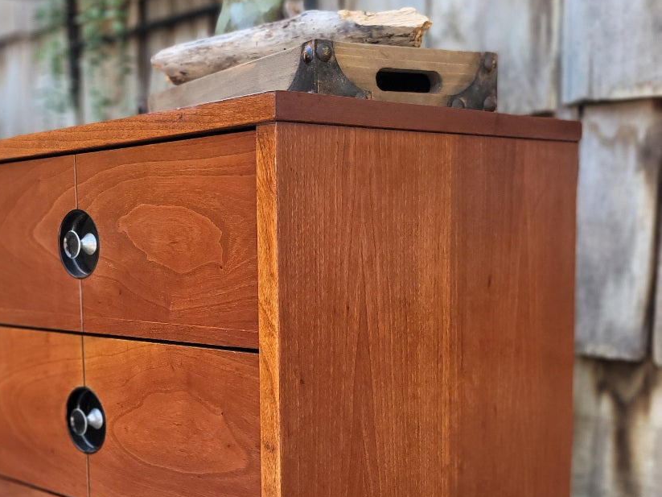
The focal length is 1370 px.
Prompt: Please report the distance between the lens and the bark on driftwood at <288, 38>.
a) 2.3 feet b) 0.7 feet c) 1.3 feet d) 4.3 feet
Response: d

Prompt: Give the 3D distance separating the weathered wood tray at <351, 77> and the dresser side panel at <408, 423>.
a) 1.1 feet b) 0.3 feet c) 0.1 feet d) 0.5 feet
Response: a

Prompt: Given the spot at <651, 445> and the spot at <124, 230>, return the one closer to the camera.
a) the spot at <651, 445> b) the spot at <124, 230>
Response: b

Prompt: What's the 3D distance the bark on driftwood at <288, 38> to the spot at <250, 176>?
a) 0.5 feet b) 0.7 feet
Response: b

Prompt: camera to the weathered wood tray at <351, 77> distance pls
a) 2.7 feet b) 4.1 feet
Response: b

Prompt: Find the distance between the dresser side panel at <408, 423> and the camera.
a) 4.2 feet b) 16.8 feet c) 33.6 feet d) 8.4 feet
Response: a

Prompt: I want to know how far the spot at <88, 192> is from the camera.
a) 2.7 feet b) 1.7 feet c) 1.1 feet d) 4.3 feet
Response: d

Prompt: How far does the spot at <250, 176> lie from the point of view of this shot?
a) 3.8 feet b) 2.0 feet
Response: a

